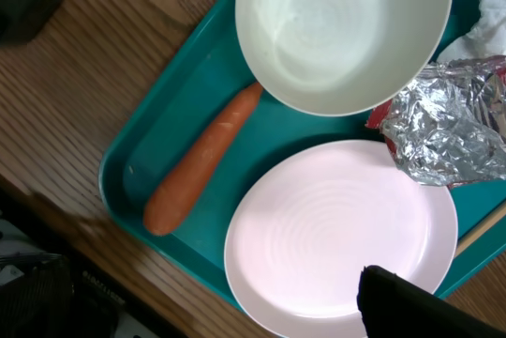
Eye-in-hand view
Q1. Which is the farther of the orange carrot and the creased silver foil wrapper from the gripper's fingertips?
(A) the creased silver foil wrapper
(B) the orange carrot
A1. A

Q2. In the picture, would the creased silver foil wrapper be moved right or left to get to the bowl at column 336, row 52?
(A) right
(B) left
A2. B

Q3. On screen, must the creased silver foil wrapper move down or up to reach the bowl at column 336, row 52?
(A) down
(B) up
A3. B

